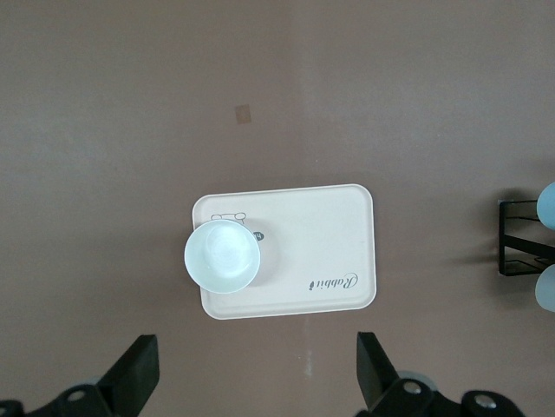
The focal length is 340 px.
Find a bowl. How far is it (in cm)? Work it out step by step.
Position in the image: (224, 255)
Edge pixels: (184, 257), (259, 257)
Span in pixels = 259 - 184 = 75 px
Actual span ≈ 11.8 cm
Distance from the camera = focal length · actual span / span in pixels = 340 · 11.8 / 75 = 53.5 cm
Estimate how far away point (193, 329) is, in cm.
60.0
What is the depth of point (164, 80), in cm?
54.9
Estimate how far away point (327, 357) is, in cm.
60.8
